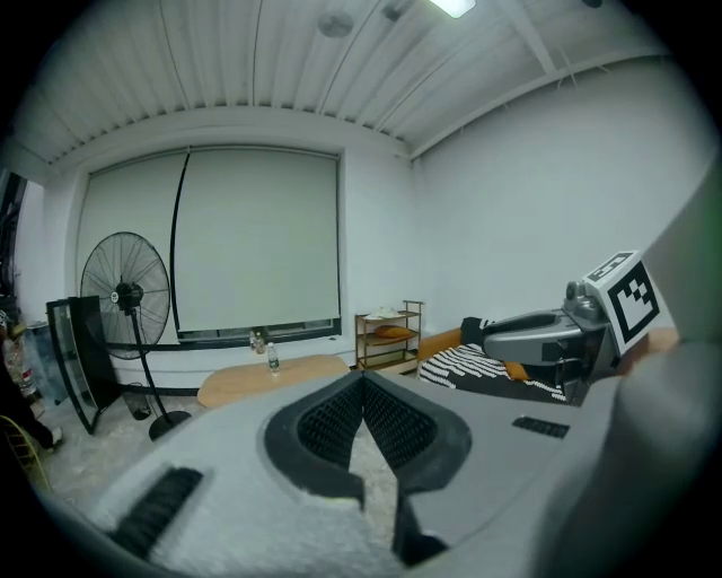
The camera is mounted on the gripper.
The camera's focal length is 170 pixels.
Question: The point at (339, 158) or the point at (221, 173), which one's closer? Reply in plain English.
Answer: Between the point at (221, 173) and the point at (339, 158), the one more in the foreground is the point at (221, 173).

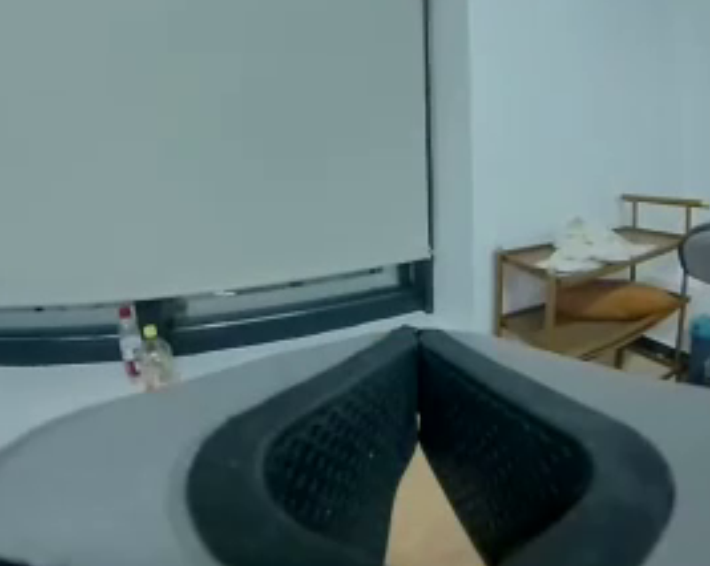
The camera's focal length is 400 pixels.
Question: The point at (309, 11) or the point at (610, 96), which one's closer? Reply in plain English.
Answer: Between the point at (610, 96) and the point at (309, 11), the one more in the foreground is the point at (309, 11).

